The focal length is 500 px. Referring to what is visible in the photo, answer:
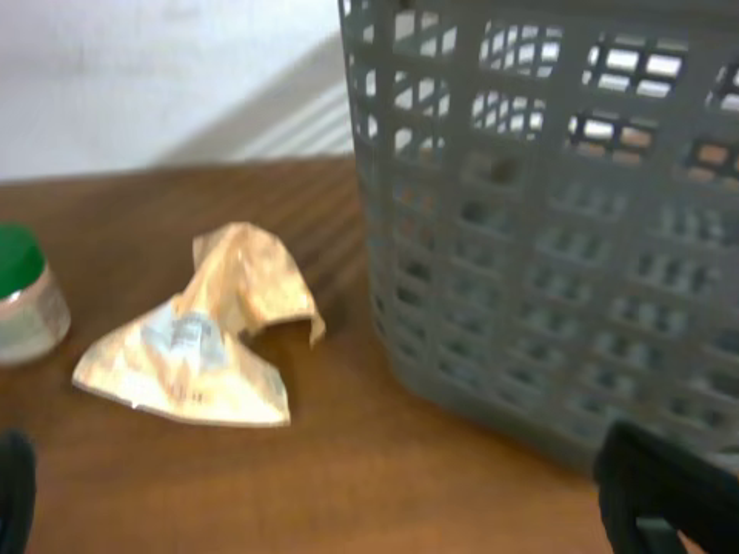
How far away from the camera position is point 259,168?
1.982 feet

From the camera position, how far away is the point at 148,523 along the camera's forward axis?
0.884ft

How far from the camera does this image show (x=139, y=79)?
53.3cm

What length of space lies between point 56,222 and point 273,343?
299 millimetres

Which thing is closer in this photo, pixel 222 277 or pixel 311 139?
pixel 222 277

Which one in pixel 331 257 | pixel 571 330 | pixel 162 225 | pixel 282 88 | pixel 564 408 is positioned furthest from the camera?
pixel 282 88

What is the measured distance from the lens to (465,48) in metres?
0.180

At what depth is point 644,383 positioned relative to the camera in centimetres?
23.4

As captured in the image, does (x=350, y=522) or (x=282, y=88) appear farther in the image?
(x=282, y=88)

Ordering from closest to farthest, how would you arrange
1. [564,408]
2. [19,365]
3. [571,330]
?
[571,330], [564,408], [19,365]

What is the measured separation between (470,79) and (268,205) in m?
0.379

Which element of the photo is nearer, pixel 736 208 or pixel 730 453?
pixel 736 208

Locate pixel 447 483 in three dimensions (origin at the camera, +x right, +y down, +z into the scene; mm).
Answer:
(46, 122, 297)

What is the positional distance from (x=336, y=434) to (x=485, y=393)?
0.097 metres

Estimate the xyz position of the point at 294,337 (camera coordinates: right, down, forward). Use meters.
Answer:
(-0.058, 0.047, 0.384)

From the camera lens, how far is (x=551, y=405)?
0.911ft

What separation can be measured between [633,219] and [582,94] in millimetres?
49

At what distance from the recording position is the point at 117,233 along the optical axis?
19.22 inches

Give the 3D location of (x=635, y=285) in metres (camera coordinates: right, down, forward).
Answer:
(0.104, 0.003, 0.200)

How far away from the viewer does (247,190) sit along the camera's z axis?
0.562 m

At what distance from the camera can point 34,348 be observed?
350 mm

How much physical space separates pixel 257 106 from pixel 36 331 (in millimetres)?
354

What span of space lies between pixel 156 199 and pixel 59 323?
0.710ft
